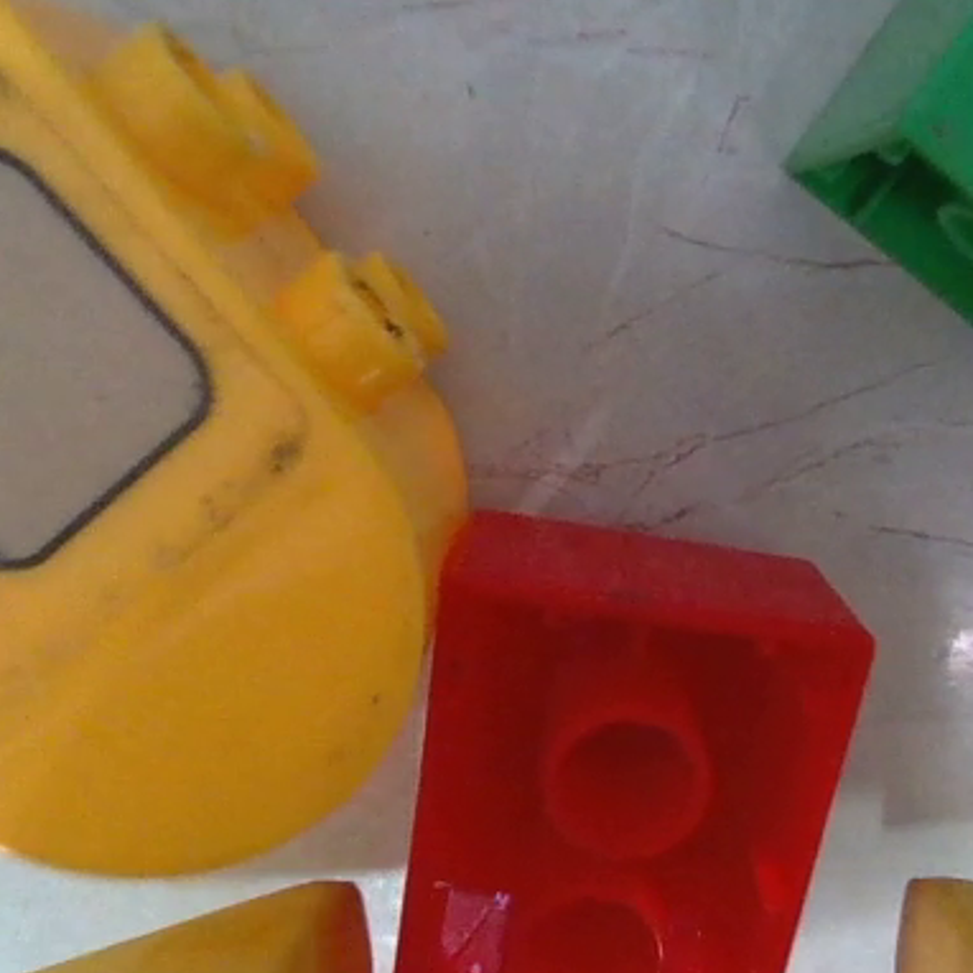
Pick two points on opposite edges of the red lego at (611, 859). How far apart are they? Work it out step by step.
Physical size ≈ 3.1 cm
Edges: (416, 835), (805, 884)
Size in the image = √((805 − 416)² + (884 − 835)²) = 392 px
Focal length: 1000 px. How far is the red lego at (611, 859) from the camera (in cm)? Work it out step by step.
Depth = focal length × physical size ÷ size in the image = 1000 × 3.1 ÷ 392 = 7.9 cm
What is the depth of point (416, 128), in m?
0.082
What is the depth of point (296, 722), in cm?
6.2
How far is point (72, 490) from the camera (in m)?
0.058
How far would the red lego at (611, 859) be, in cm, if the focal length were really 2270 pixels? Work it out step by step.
Depth = focal length × physical size ÷ size in the image = 2270 × 3.1 ÷ 392 = 18.0 cm
